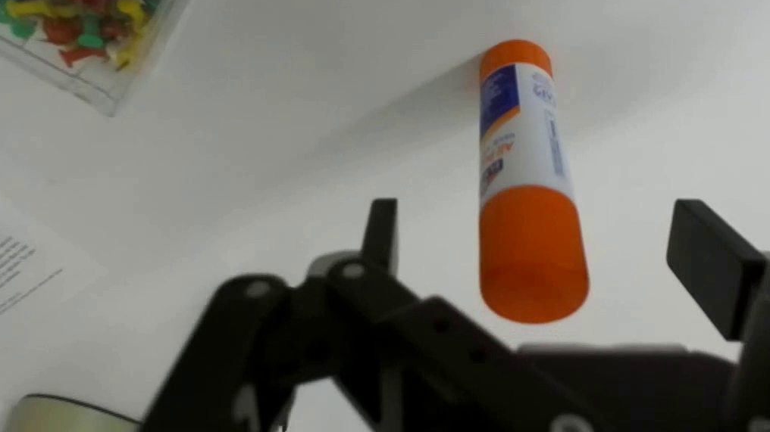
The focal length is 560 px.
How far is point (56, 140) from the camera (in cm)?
24.7
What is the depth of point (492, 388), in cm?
7.7
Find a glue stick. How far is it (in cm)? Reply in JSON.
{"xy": [530, 237], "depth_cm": 13.3}
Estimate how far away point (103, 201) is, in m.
0.272
